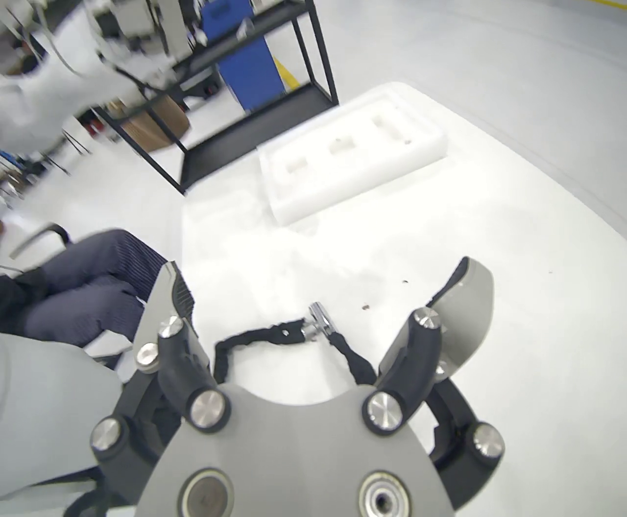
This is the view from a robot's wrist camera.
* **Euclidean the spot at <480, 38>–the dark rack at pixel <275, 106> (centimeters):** 182.4
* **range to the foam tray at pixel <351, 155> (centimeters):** 40.2
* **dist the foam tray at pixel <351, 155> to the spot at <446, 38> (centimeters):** 229.6
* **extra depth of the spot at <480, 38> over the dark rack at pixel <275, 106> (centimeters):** 51.0
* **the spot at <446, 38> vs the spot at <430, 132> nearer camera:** spot at <430, 132>
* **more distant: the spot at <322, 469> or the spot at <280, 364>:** spot at <280, 364>
